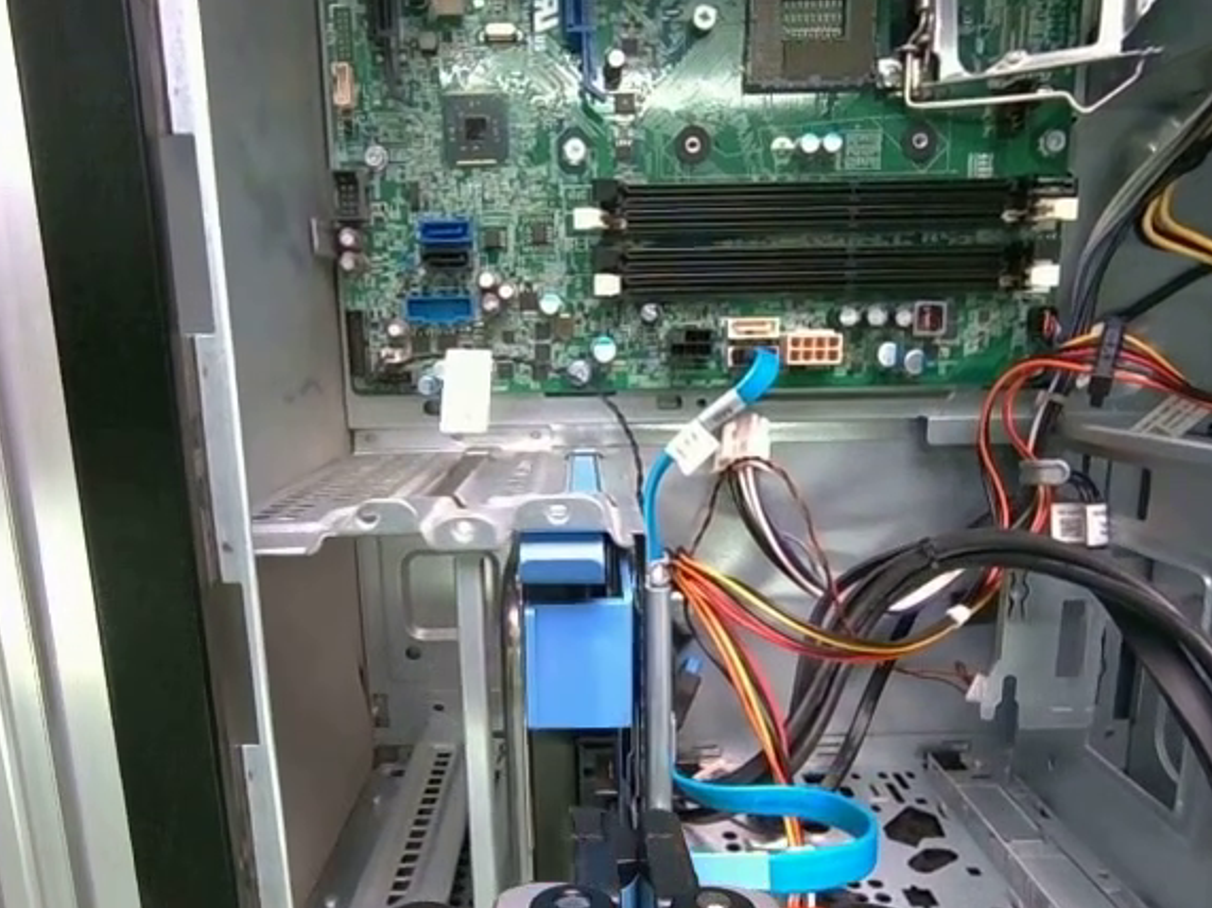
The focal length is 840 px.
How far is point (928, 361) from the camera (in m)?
0.291
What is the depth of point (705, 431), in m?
0.245
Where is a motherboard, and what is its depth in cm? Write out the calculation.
Position in the image: (620, 194)
Edges: (338, 197), (1070, 197)
Size in pixels = 1070 - 338 = 732 px
Real size ≈ 23.5 cm
Depth = focal length * real size / size in pixels = 840 * 23.5 / 732 = 27.0 cm
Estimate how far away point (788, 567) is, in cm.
28.8
